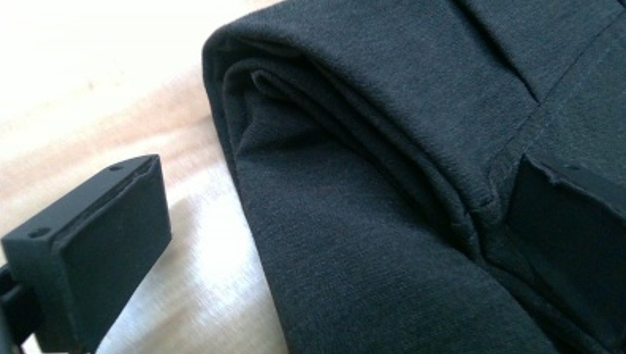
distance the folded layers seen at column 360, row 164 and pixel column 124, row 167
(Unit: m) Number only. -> 0.060
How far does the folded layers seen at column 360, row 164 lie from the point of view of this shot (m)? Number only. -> 0.099
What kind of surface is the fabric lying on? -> The fabric is lying on a light wooden-looking surface.
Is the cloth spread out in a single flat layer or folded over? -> The cloth is folded over in several layers.
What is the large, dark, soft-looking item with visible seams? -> It is a piece of dark fabric, probably a garment.
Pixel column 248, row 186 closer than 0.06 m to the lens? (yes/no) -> no
